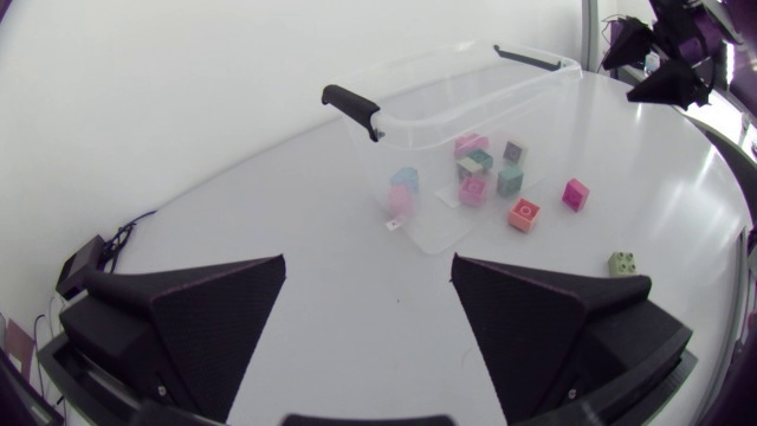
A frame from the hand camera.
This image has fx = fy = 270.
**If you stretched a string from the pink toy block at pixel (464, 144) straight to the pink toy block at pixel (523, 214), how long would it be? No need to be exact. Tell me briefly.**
About 0.14 m.

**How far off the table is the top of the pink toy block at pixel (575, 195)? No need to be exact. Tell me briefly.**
It reaches 0.03 m.

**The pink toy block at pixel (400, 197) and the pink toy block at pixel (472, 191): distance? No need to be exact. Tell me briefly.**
About 0.07 m, straight-line.

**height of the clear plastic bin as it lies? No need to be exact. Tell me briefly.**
It stands 0.18 m high.

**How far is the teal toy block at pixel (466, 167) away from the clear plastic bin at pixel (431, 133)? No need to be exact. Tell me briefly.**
My estimate is 0.08 m.

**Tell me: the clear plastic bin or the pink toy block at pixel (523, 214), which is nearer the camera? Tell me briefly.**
Closer: the clear plastic bin

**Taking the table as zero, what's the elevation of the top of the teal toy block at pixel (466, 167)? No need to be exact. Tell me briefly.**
Its top is 0.12 m up.

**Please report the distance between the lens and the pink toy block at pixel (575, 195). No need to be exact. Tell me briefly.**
About 0.27 m.

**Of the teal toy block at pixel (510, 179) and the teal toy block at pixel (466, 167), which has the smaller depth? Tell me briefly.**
Should be the teal toy block at pixel (466, 167).

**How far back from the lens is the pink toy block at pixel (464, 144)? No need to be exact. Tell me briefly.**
Maybe 0.21 m.

